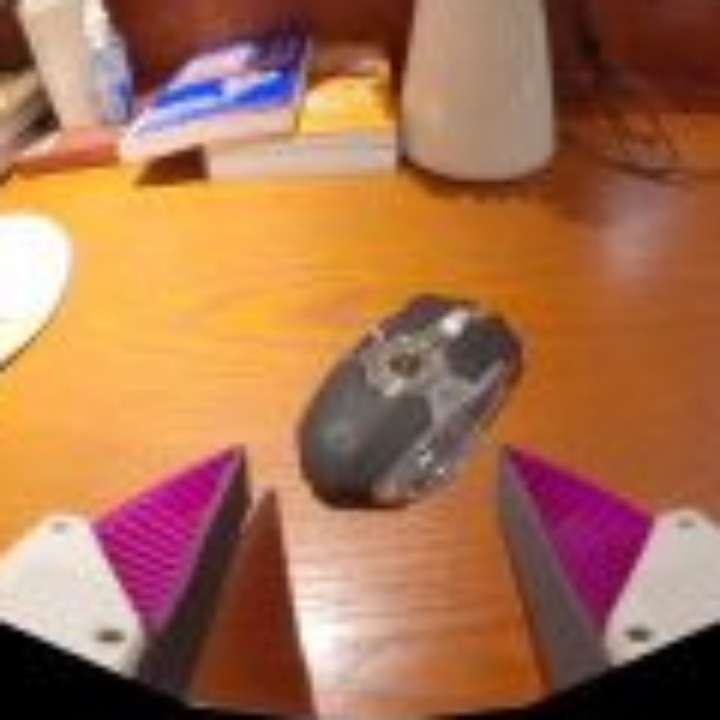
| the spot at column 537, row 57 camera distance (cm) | 30.7 |
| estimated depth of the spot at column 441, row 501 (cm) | 21.7 |
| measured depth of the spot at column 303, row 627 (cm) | 18.4 |
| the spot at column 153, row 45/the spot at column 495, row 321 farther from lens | spot at column 153, row 45 |
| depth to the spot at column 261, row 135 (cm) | 35.8 |
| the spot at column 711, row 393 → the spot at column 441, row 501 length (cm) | 15.4 |
